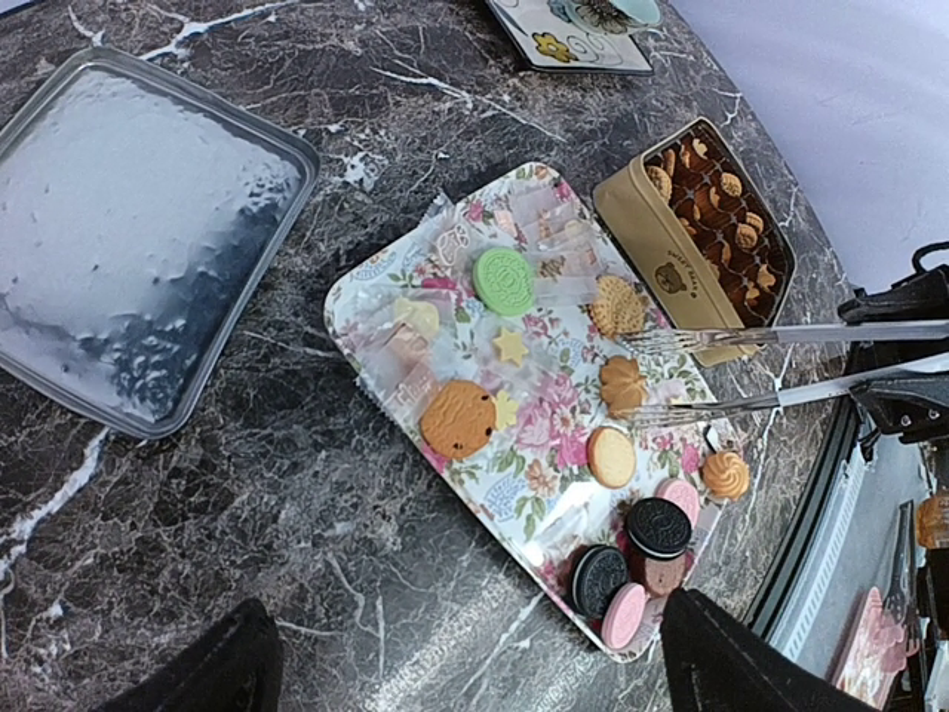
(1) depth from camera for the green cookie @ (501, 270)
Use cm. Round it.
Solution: 31 centimeters.
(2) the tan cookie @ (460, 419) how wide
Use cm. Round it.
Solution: 4 centimeters.
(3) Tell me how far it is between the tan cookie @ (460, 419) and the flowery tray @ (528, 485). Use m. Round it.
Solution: 0.06 meters.
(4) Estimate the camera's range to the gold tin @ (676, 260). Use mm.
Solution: 358 millimeters.
